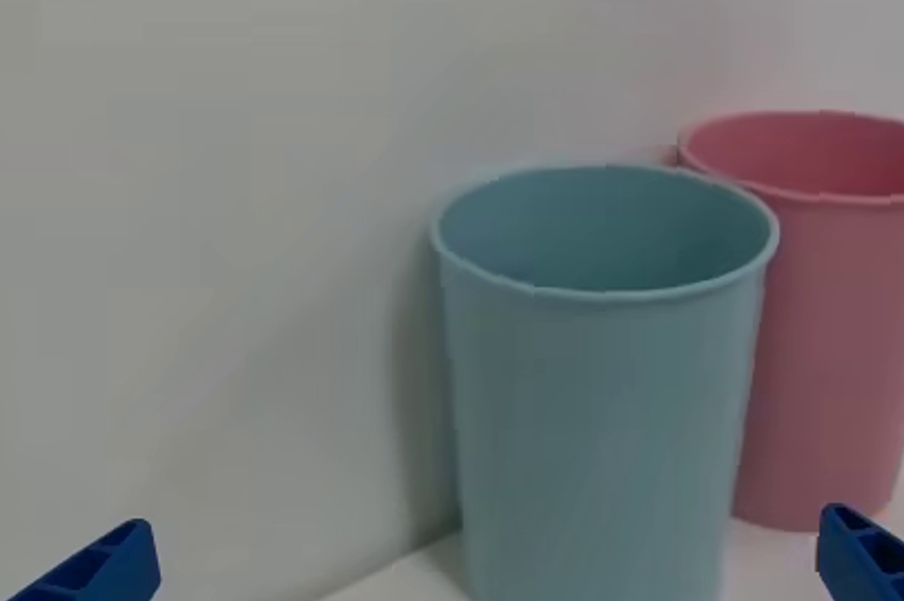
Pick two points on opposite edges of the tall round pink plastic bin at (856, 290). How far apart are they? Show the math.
True span ≈ 25.3 cm
Edges: (823, 113), (884, 504)
Apparent span = sqrt((884 - 823)^2 + (504 - 113)^2) = 396 px
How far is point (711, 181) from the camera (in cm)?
45.9
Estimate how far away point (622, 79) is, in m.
0.51
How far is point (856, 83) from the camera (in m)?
0.64
